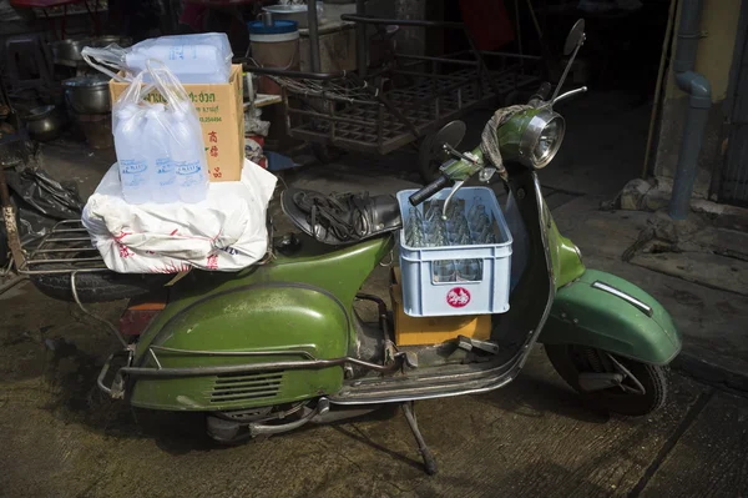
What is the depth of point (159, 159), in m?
2.24
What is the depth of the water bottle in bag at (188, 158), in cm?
226.8
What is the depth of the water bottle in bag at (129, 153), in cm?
222.7
